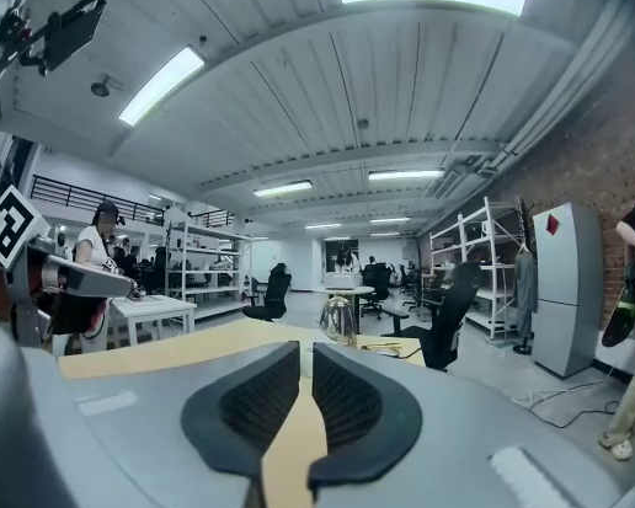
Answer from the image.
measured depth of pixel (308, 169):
2800 mm
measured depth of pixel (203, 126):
1825 mm
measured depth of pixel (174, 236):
2994 mm
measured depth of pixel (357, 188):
3973 mm
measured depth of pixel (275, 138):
2263 mm
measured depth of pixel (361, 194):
4289 mm
